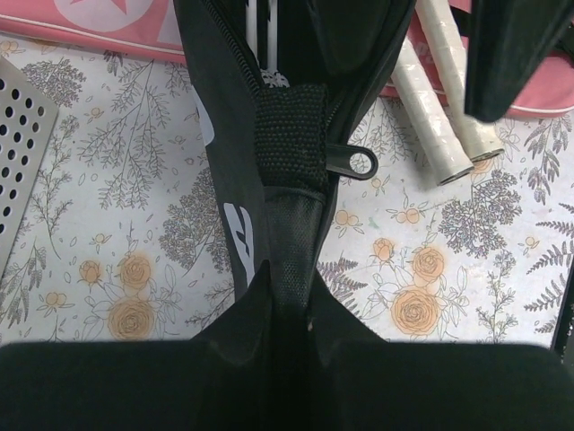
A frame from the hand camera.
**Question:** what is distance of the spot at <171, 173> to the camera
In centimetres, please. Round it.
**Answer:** ~35 centimetres

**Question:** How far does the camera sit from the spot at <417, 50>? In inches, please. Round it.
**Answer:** ~13 inches

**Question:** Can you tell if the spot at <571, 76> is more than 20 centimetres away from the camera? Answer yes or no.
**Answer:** yes

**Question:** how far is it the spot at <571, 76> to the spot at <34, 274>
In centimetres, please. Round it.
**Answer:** ~49 centimetres

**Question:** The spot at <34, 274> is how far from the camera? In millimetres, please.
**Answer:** ~335 millimetres

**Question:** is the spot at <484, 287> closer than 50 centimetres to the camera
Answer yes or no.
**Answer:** yes

